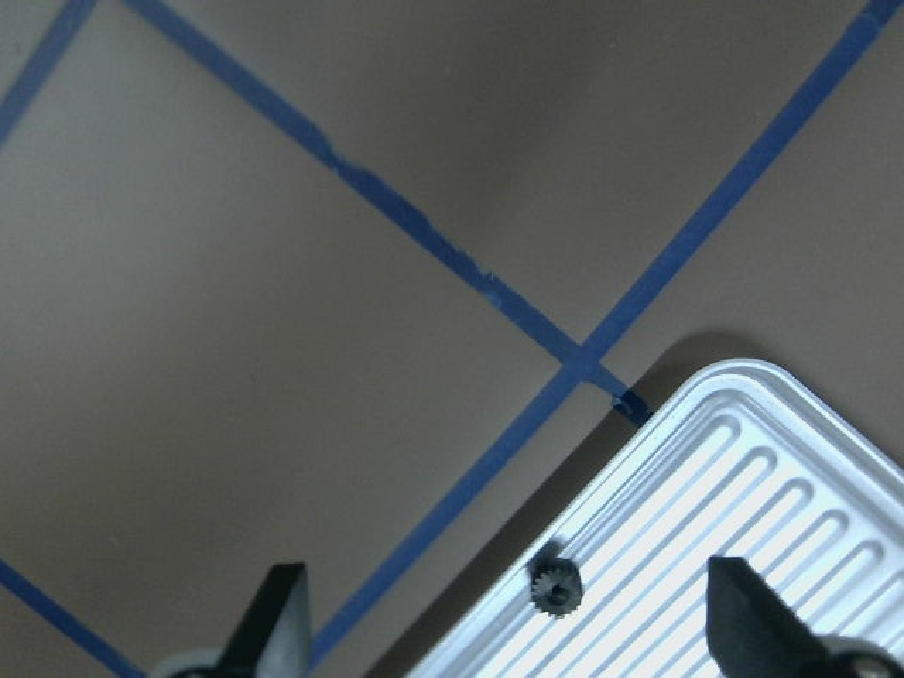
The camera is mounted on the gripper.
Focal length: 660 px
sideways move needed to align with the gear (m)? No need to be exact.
0.03 right
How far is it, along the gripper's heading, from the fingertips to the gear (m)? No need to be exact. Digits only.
0.10
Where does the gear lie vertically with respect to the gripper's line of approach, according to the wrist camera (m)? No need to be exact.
0.06 down
